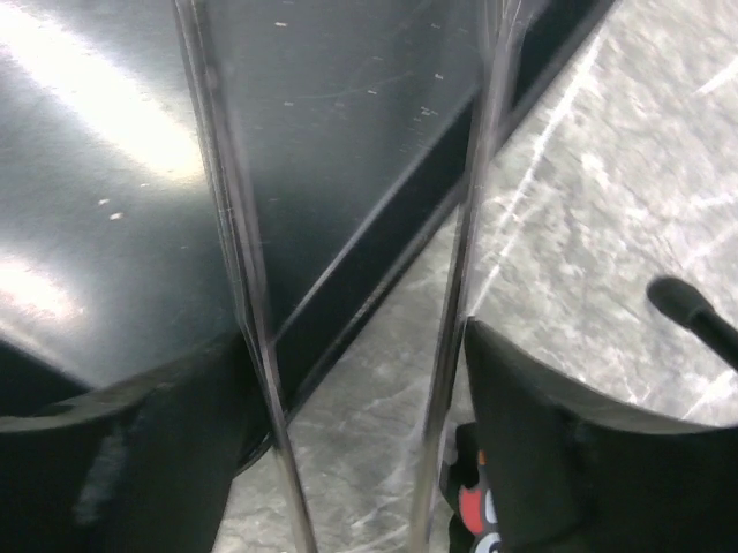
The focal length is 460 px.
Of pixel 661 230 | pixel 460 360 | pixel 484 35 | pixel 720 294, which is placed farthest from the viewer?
pixel 720 294

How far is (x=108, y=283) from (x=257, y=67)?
0.289ft

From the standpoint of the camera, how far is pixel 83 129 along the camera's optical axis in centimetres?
14.0

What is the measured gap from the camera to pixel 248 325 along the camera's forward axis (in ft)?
0.545

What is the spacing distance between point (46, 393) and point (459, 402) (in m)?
0.156

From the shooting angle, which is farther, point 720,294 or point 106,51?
point 720,294

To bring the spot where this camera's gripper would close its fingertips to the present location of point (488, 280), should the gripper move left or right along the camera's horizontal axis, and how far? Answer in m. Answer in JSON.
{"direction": "right", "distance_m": 0.053}

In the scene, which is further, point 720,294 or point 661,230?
point 720,294

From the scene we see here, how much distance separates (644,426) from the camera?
64 millimetres

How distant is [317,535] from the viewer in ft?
0.620

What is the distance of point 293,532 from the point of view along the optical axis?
0.607 feet

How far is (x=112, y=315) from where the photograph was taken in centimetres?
15.1

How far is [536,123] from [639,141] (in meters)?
0.058

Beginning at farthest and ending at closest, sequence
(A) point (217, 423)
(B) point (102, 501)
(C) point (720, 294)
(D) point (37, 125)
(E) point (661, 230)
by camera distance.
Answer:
(C) point (720, 294)
(E) point (661, 230)
(D) point (37, 125)
(A) point (217, 423)
(B) point (102, 501)

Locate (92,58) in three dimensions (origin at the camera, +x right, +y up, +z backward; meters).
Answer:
(-0.088, 0.066, -0.138)

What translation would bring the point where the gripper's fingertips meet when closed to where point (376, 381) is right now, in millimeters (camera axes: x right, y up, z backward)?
(5, -26, -37)

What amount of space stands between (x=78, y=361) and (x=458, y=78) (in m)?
0.170

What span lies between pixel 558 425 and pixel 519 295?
13.4 cm

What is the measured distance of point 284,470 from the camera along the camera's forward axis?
0.589 ft

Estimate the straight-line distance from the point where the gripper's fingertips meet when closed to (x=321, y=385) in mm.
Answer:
43

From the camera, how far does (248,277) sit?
0.535 feet

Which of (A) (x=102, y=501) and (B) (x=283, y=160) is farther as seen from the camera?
(B) (x=283, y=160)

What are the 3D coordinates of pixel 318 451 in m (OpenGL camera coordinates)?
(-0.024, -0.072, -0.183)

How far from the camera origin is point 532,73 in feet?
0.603

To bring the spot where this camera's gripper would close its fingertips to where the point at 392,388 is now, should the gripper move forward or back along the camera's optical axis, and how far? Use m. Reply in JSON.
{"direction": "forward", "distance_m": 0.040}

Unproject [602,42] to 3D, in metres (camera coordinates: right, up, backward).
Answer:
(0.098, 0.101, -0.195)

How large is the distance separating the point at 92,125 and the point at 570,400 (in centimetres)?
15.4
